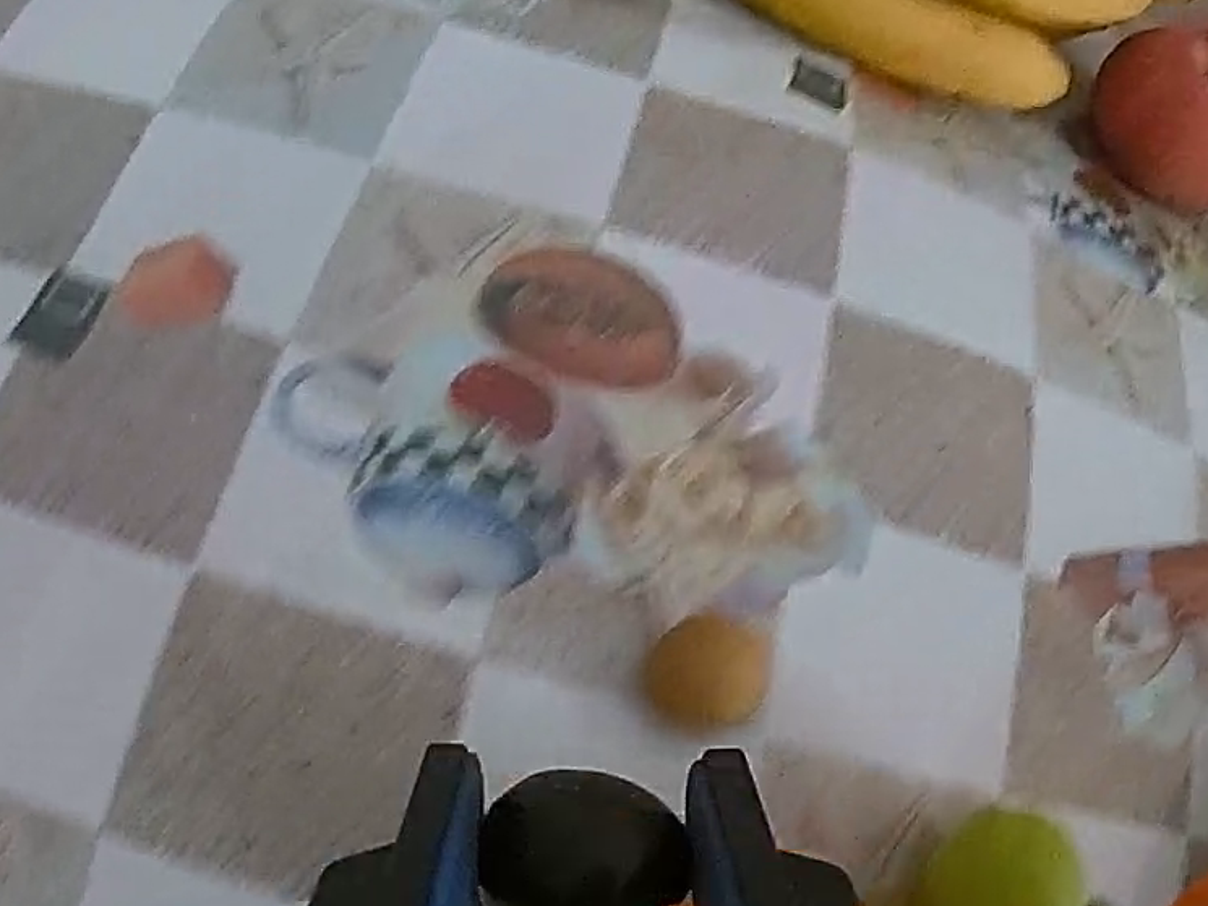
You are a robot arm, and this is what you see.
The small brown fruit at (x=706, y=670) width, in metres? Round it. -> 0.03 m
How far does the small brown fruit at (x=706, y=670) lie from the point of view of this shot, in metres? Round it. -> 0.20 m
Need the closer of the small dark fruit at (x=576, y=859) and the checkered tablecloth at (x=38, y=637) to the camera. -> the small dark fruit
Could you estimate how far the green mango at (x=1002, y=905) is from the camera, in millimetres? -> 183 mm
